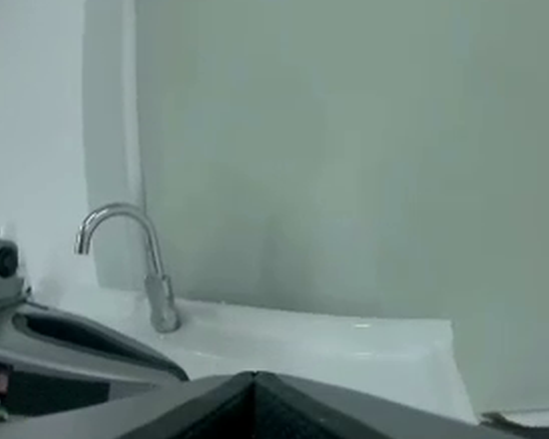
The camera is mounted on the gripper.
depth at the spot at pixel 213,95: 73.3 cm
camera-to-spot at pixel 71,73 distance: 65.4 cm
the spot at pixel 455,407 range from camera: 32.5 cm
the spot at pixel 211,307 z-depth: 61.2 cm
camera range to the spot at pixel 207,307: 61.2 cm
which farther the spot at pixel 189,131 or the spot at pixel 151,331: the spot at pixel 189,131
